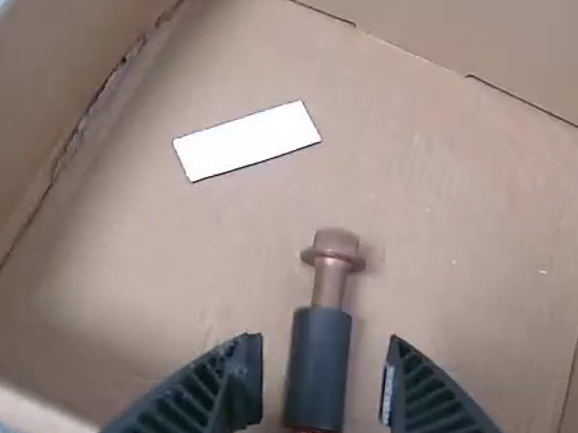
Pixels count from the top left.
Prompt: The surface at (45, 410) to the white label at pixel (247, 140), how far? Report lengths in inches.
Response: 5.0 inches.

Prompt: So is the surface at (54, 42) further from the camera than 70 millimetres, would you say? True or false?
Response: True.

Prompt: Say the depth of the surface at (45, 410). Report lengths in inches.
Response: 4.2 inches.

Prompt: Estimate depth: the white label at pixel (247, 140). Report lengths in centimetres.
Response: 21.2 centimetres.

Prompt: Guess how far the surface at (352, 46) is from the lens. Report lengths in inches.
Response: 9.4 inches.

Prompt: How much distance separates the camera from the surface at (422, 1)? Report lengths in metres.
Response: 0.221 metres.

